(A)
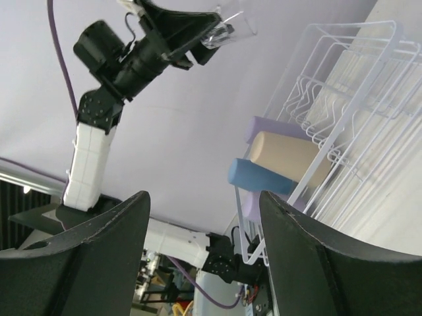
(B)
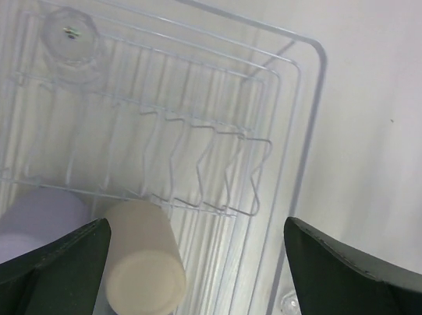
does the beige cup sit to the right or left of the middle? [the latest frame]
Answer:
Left.
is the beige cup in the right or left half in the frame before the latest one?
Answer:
Right.
